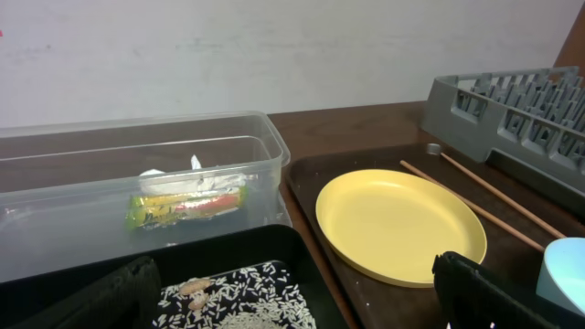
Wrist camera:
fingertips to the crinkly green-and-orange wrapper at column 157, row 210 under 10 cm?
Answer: No
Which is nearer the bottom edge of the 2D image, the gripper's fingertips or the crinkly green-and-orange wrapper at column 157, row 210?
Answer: The gripper's fingertips
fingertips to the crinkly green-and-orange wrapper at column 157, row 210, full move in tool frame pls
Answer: Left: 0.119 m, down: 0.076 m, forward: 0.142 m
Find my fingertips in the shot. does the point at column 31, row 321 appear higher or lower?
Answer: Lower
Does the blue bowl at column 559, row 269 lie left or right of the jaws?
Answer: Right
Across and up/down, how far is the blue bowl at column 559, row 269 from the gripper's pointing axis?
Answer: Right: 0.248 m, down: 0.136 m
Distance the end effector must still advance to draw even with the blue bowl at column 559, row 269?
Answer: 0.134 m
